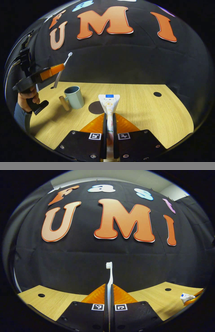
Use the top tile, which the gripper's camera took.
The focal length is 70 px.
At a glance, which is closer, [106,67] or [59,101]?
[59,101]

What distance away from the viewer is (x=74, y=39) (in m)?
0.382

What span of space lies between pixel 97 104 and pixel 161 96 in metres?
0.348

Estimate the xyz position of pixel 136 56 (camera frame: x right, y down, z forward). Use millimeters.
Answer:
(165, -157, 363)

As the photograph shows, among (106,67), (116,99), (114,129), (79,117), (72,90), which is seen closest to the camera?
(114,129)

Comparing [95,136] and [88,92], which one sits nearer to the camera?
[95,136]

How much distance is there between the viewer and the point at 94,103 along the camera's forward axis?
1.058 ft

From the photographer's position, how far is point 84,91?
44.4cm

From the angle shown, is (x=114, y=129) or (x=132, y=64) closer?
(x=114, y=129)

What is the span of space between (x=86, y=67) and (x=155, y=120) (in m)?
0.525

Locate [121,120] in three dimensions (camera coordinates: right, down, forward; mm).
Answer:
(24, 76, 106)

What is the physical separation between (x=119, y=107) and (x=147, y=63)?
1.052ft

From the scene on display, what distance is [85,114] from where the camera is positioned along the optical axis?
259mm

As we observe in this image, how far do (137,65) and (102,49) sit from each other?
0.770ft

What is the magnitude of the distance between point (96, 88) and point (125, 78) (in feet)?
0.683

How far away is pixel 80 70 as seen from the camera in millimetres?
520

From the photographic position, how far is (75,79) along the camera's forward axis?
1.901 ft

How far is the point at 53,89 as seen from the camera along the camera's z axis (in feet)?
1.604

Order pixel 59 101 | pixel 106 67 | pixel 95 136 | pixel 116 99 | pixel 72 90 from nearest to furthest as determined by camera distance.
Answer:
pixel 95 136 → pixel 116 99 → pixel 72 90 → pixel 59 101 → pixel 106 67

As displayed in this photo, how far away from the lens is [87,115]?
0.255 meters

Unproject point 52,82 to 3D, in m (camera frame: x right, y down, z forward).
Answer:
(-0.640, 0.016, 0.652)

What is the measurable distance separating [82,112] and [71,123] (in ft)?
0.255

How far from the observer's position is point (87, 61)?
1.518ft
